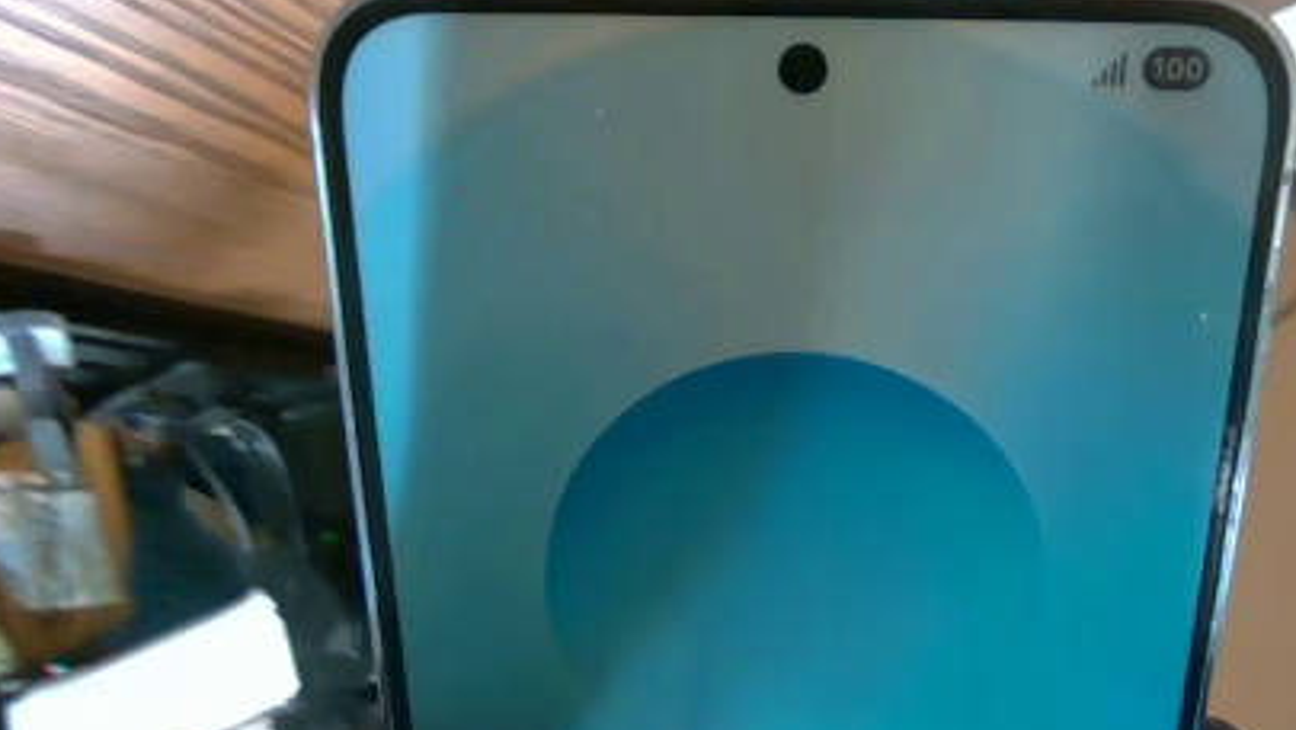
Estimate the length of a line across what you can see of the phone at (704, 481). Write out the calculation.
Actual size ≈ 6.9 cm
Endpoints: (356, 481), (1240, 481)
Size in the image = 1240 - 356 = 884 px
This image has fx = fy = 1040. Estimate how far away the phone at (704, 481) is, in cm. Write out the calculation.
Distance = focal length · actual size / size in the image = 1040 · 6.9 / 884 = 8.1 cm
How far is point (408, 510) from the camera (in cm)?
8.2
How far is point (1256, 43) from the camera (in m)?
0.072
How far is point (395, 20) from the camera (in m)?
0.072
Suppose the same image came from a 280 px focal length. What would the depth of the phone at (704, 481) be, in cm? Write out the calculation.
Distance = focal length · actual size / size in the image = 280 · 6.9 / 884 = 2.2 cm
